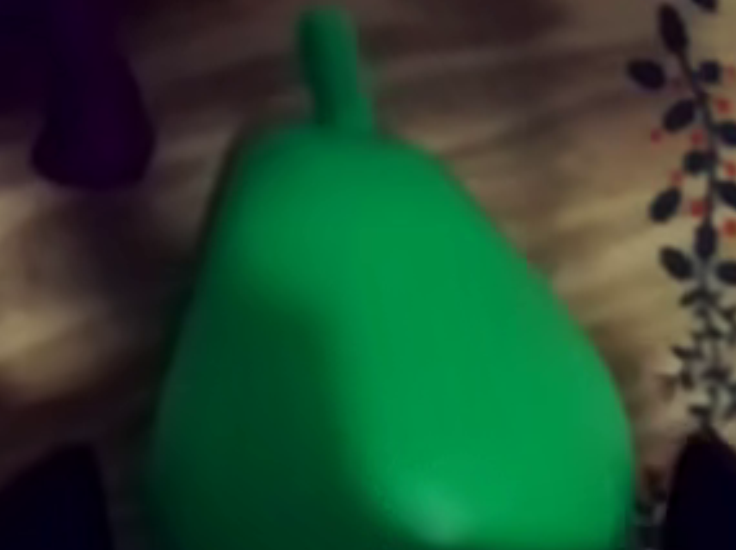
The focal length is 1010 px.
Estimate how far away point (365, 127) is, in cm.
12.6
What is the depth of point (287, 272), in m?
0.112
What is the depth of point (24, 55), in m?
0.115
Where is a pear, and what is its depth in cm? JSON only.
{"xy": [393, 448], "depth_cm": 10.3}
